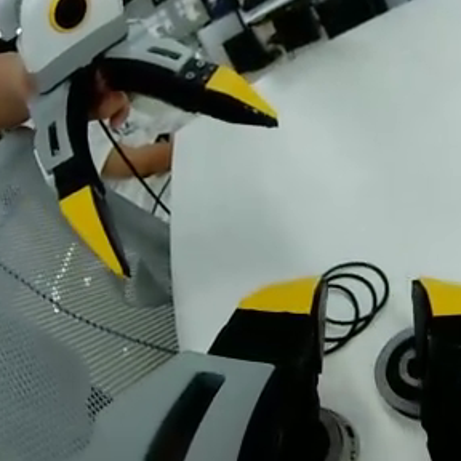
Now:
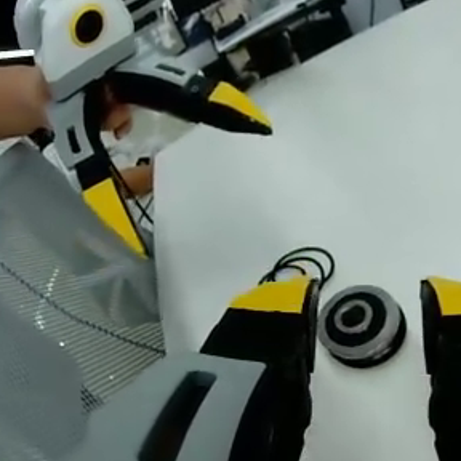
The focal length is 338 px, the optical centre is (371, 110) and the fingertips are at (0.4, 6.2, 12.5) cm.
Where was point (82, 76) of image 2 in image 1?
[67, 64]
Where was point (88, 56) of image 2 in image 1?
[71, 43]
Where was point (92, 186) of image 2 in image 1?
[68, 195]
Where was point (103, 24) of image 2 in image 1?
[86, 7]
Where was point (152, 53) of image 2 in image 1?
[145, 35]
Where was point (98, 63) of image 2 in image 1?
[84, 49]
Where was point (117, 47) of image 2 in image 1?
[104, 31]
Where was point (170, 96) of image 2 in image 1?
[164, 83]
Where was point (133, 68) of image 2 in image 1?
[124, 52]
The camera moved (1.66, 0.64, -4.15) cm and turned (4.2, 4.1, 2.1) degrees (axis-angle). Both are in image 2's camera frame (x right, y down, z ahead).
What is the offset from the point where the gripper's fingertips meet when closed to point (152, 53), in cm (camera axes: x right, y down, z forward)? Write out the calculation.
Same point in image 1: (145, 35)
Lens distortion: too large to triangulate
Estimated depth ≈ 21.7 cm
Right of the camera ≈ -16.6 cm
Down from the camera ≈ -4.4 cm
From the fingertips = (right, down, depth) - fingertips = (-16.6, -4.4, 21.7) - (0.4, 6.2, 12.5) = (-17.0, -10.6, 9.2) cm
Is that point where the fingertips would close? no
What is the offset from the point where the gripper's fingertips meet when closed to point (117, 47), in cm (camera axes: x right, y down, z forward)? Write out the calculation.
Same point in image 1: (104, 31)
Lens distortion: too large to triangulate
Estimated depth ≈ 18.5 cm
Right of the camera ≈ -17.7 cm
Down from the camera ≈ -4.4 cm
From the fingertips = (right, down, depth) - fingertips = (-17.7, -4.4, 18.5) - (0.4, 6.2, 12.5) = (-18.1, -10.6, 6.0) cm
Is that point where the fingertips would close? no
